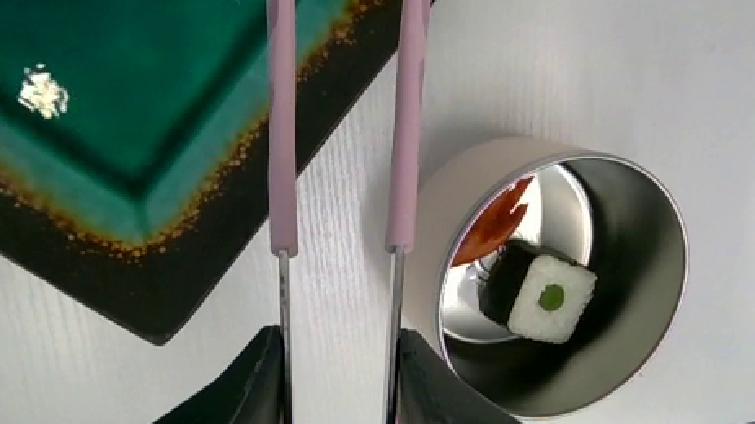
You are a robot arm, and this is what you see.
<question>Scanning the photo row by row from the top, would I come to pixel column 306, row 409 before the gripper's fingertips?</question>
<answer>no</answer>
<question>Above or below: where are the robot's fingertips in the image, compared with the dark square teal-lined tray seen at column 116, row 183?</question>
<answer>below</answer>
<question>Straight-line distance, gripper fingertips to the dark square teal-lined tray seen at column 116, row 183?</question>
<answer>5.8 inches</answer>
